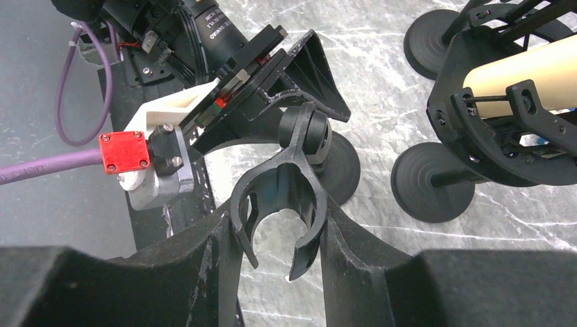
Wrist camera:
The range from the camera to the empty black stand clip at (278, 204) is 13.6 centimetres.
Seen from the camera, the point at (443, 45) lies at a depth of 42.5 centimetres.
Measured from the camera, the point at (164, 150) is 15.3 centimetres away.
The scene depth at the point at (49, 221) is 41.9 centimetres.
Looking through the camera, the point at (262, 167) is about 11.4 centimetres away.
